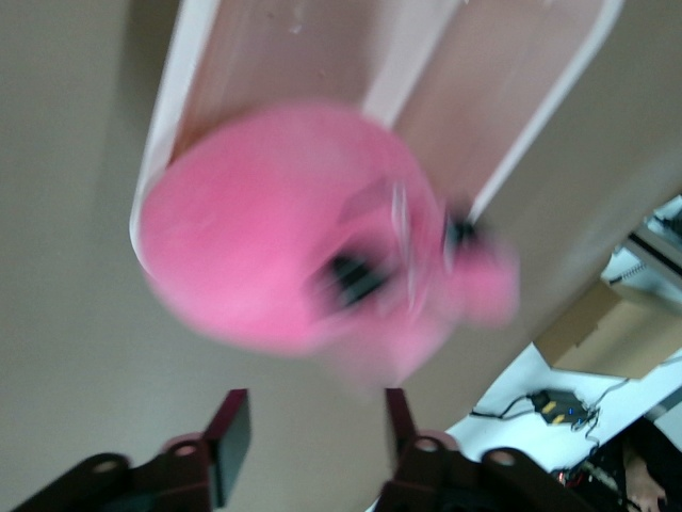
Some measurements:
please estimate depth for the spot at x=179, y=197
Looks like 249mm.
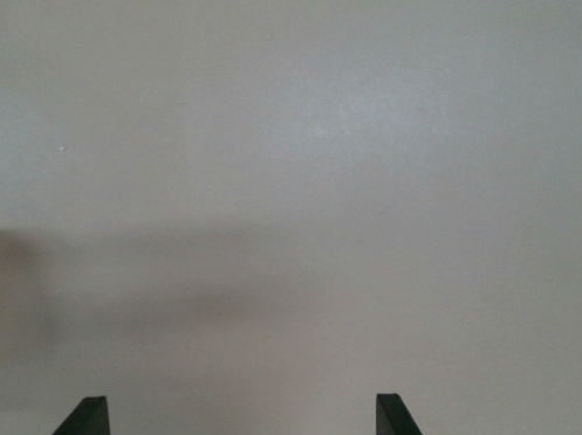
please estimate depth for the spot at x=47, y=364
Looks like 601mm.
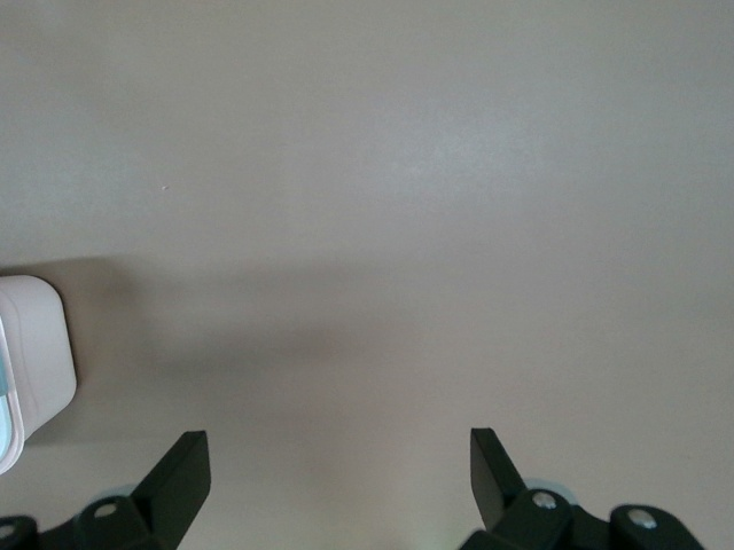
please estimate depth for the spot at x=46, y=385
Looks like 539mm.
